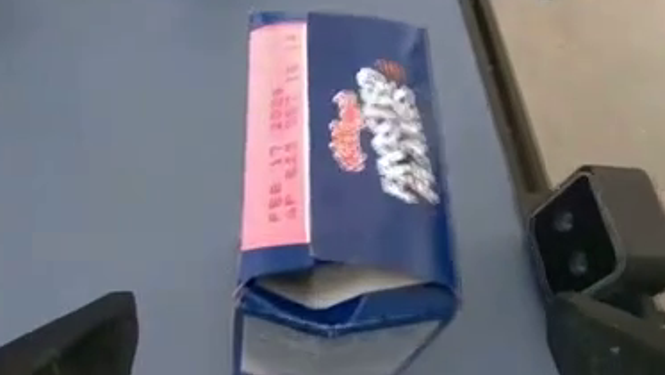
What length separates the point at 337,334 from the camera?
104 millimetres

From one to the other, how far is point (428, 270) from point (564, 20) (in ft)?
5.702

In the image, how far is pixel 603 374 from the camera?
9.3 cm

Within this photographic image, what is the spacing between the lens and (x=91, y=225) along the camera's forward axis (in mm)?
225

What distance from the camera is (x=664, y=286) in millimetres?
206

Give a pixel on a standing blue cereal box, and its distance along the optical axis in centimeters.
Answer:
(341, 202), 10.4 centimeters

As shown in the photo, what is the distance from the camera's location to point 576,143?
4.666 ft

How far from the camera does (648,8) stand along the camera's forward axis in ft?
5.778

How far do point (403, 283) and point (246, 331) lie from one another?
32 millimetres

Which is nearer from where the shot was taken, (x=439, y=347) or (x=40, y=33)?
(x=439, y=347)

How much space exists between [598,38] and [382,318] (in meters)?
1.753

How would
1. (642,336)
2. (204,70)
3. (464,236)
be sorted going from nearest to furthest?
1. (642,336)
2. (464,236)
3. (204,70)

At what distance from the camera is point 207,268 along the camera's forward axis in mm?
225

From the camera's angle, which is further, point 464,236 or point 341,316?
point 464,236

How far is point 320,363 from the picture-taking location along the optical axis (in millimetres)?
121

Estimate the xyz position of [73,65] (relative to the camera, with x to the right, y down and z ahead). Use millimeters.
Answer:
(-122, -58, 267)

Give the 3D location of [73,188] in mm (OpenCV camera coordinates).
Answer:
(-107, 0, 233)

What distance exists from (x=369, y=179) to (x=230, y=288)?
5.12 inches
